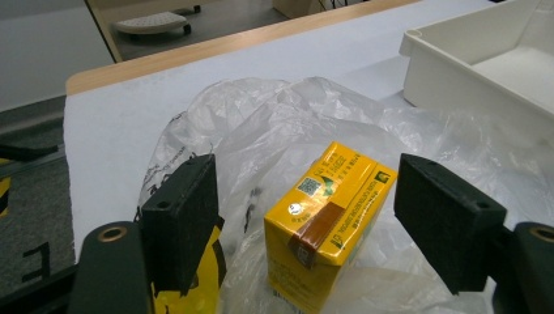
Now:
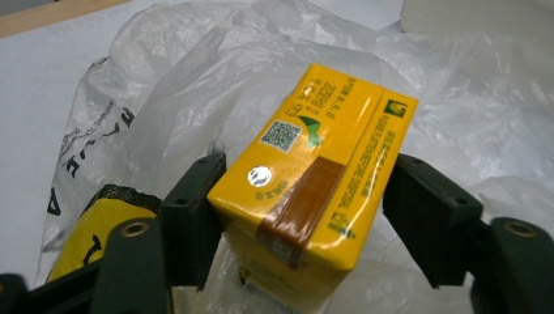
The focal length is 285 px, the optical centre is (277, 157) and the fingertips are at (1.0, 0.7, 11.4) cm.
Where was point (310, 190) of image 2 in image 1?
[323, 220]
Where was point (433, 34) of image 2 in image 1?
[430, 108]
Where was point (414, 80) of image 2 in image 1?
[413, 144]
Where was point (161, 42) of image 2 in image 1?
[223, 107]
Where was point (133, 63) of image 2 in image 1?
[202, 120]
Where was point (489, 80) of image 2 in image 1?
[474, 148]
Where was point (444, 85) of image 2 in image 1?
[438, 149]
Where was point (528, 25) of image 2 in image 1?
[499, 109]
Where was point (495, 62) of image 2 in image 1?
[478, 134]
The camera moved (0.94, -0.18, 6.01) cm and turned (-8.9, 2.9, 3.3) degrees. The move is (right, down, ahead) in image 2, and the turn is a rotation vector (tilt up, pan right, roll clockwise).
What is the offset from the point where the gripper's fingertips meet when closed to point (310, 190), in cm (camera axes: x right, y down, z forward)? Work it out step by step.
In image 1: (323, 220)
Lens distortion: small, but the point shifts too little to triangulate reliably
Depth ~ 6.4 cm
Right of the camera = (x - centre x) * depth / focal length = (310 - 277) * 6.4 / 285 = 0.7 cm
Down from the camera = (y - centre y) * depth / focal length = (190 - 157) * 6.4 / 285 = 0.7 cm
From the fingertips = (right, down, depth) - fingertips = (0.7, 0.7, 6.4) - (1.0, 0.7, 11.4) = (-0.3, 0.0, -5.0) cm
Between the fingers? maybe
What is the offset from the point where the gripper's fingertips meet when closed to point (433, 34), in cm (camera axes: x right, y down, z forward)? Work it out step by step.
In image 1: (430, 108)
Lens distortion: small
Corrected for the turn = (430, 108) rotated by (8.9, -2.9, -3.3) degrees = (413, 54)
Shift in x = 413 - 433 = -20 px
Pixels from centre = 413 - 277 = 136 px
Depth = (focal length * move right - pixels from centre * move ahead) / shift = (285 * 0.94 - 136 * 6.01) / (-20) = (267.9 - 817.36) / (-20) = -549.46 / (-20) = 27.5 cm
Right of the camera ~ 15.3 cm
Down from the camera ~ -11.9 cm
From the fingertips = (right, down, depth) - fingertips = (15.3, -11.9, 27.5) - (1.0, 0.7, 11.4) = (14.3, -12.6, 16.1) cm
Between the fingers? no
